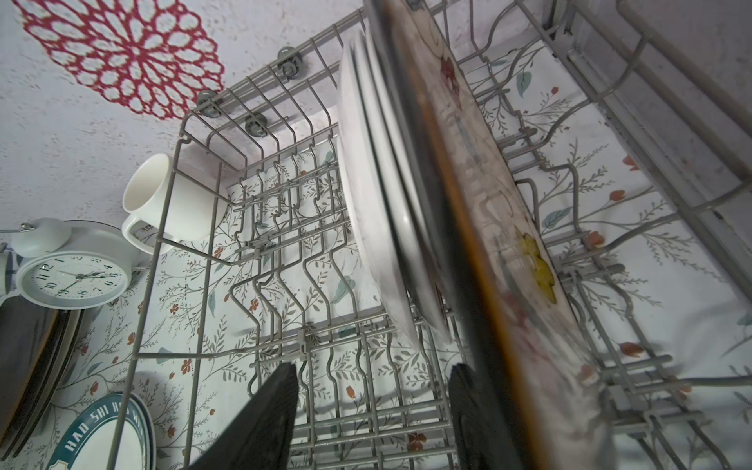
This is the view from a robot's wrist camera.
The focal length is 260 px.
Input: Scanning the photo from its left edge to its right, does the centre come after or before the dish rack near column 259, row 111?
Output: after
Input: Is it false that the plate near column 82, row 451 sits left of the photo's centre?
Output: no
